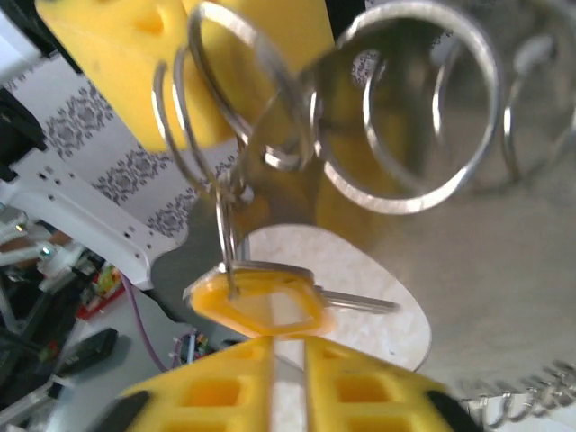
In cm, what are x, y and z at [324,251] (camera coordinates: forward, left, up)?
(52.0, -5.3, -4.7)

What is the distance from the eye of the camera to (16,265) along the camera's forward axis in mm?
1367

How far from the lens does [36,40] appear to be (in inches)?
8.18

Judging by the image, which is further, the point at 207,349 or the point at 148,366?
the point at 148,366

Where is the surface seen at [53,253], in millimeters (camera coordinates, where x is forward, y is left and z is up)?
(1270, 850, -122)

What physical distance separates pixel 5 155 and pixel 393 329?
433 millimetres

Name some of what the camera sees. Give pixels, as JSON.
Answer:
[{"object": "keys", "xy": [260, 301]}, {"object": "small split ring", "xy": [228, 237]}]

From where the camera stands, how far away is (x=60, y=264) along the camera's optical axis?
1.259m

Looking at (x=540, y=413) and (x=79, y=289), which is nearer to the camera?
(x=540, y=413)

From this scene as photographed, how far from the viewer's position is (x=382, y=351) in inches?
14.30

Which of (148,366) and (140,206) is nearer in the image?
(148,366)

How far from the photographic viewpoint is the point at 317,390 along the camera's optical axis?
6.4 cm

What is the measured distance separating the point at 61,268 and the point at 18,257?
0.546 ft

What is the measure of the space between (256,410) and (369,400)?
0.024 meters

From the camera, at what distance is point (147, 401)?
6.1 cm

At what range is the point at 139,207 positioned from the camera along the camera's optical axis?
0.779m

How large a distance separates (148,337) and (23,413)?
1.163 feet

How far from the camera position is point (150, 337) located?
65.7 cm
